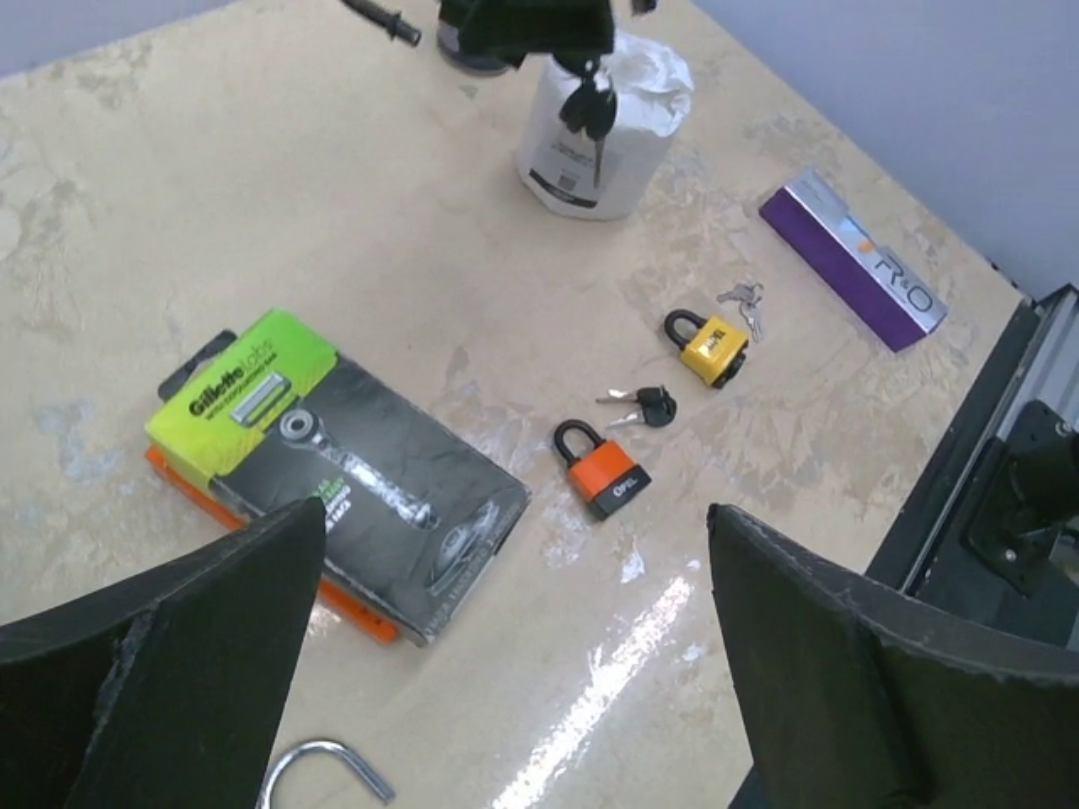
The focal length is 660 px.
[request] Check the length of the purple strip.
[reply] 18.6 cm.
[request] Could you estimate how far the purple strip is from the camera?
[reply] 59.0 cm.
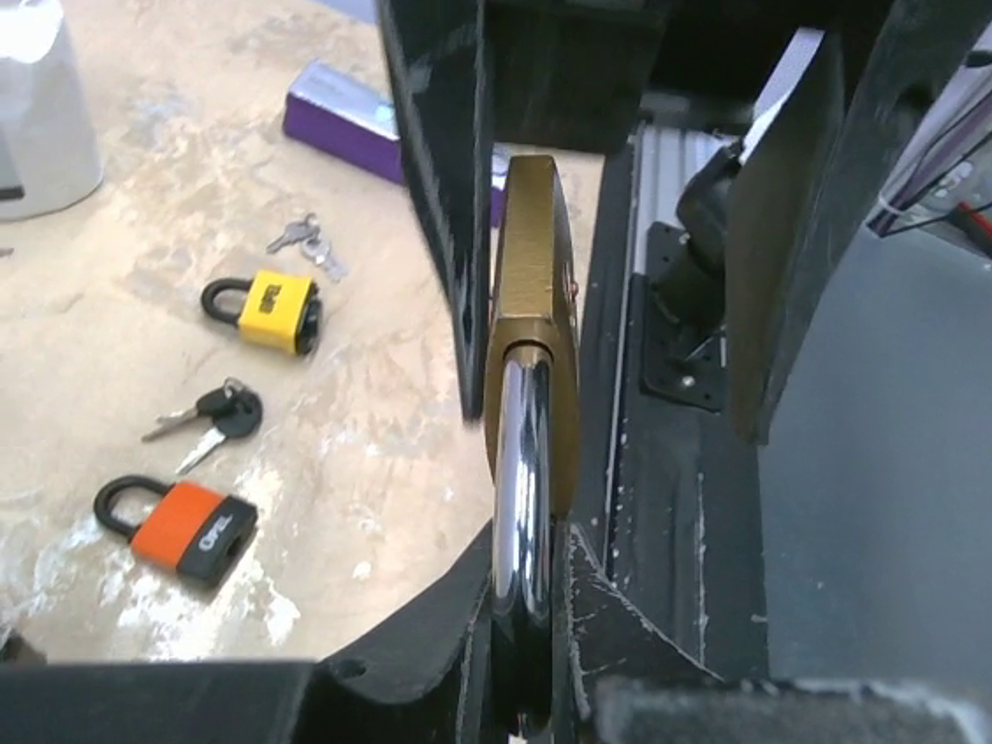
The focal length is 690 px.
[request] Check the length of the orange padlock @ (x=176, y=523).
[reply] 7.5 cm.
[request] Could you estimate how far the yellow padlock @ (x=264, y=312) is from the camera?
[reply] 41.2 cm.
